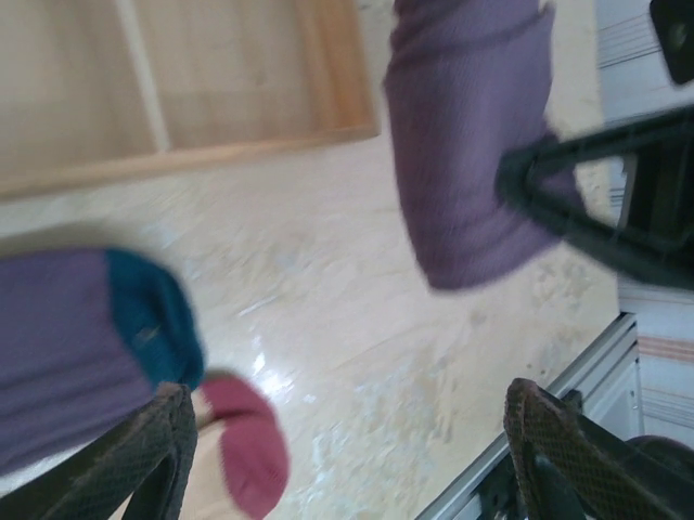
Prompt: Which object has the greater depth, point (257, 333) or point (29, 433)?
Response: point (257, 333)

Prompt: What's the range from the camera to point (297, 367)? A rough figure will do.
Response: ~0.25 metres

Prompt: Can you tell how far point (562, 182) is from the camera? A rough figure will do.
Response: ~0.16 metres

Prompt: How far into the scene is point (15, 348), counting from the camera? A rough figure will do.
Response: ~0.16 metres

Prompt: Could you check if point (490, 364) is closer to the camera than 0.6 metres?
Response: yes

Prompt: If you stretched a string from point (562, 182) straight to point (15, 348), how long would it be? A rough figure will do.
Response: ~0.22 metres

